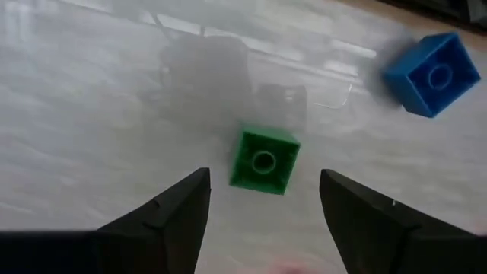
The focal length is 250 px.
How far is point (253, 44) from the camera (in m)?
0.141
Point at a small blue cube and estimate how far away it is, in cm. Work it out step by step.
Position in the image: (432, 64)
Endpoints: (410, 46), (452, 101)
Apparent size = sqrt((452 - 410)^2 + (101 - 46)^2) = 69 px
Physical size ≈ 3.8 cm
Depth = focal length * physical size / apparent size = 250 * 3.8 / 69 = 13.8 cm
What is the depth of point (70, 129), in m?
0.146
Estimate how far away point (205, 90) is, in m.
0.146
